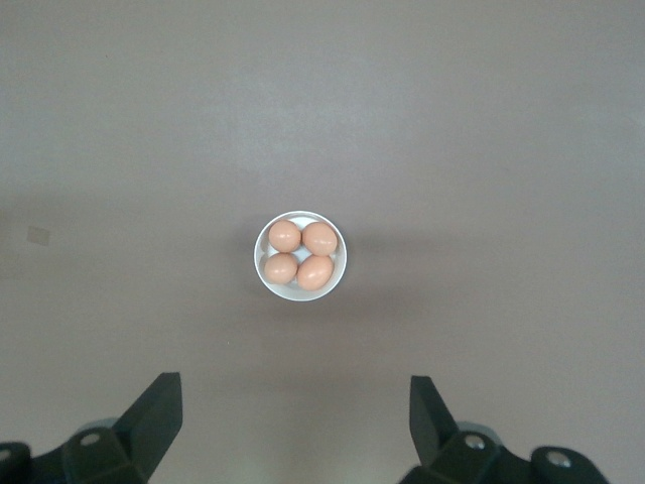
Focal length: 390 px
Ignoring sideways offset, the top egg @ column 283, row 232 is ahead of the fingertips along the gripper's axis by 34 cm.
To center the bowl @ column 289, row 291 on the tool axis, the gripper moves 3 cm to the left and 5 cm down.
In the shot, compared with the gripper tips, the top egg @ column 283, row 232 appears higher.
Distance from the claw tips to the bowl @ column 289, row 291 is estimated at 36 cm.
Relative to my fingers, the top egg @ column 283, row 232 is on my left.
